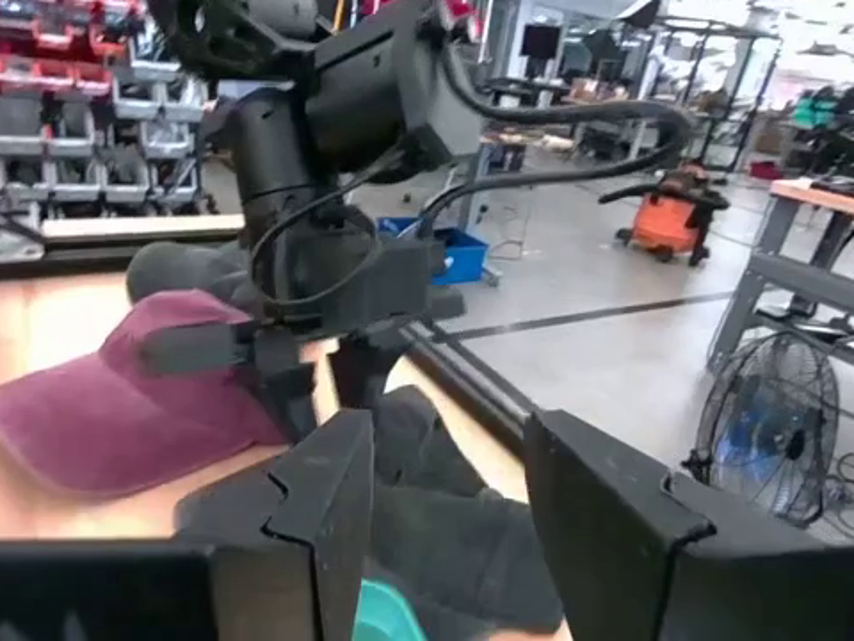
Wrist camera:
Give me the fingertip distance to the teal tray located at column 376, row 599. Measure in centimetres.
14.0
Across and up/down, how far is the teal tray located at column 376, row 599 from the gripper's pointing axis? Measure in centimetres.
left: 1.7 / down: 11.9
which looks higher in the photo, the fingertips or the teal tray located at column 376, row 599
the fingertips
